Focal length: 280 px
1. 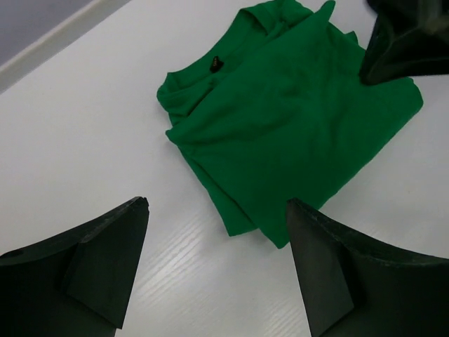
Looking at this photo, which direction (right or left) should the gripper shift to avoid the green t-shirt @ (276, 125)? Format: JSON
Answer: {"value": "left"}
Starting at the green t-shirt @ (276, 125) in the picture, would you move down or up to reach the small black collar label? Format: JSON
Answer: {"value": "up"}
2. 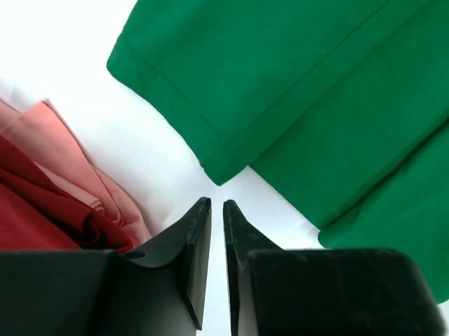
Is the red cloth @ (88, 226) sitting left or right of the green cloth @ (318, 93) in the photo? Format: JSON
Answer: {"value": "left"}
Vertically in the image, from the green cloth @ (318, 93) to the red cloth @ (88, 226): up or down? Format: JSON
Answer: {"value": "down"}
